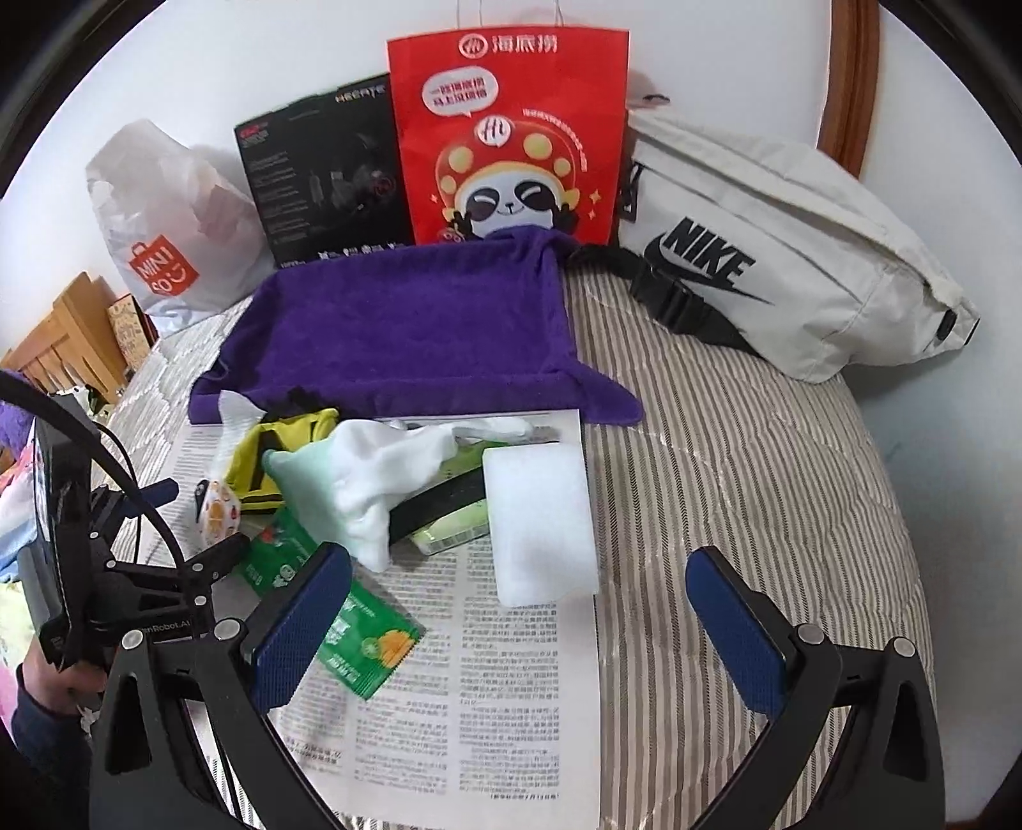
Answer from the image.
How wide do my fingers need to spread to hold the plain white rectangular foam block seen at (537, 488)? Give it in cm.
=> 5.1 cm
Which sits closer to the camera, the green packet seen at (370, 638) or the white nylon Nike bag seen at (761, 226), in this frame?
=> The green packet
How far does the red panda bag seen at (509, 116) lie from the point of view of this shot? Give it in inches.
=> 11.5 in
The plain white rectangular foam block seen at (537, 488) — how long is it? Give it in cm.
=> 8.0 cm
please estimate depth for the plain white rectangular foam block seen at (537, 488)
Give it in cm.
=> 19.6 cm
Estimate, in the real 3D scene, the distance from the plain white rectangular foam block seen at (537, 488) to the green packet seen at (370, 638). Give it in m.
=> 0.126 m
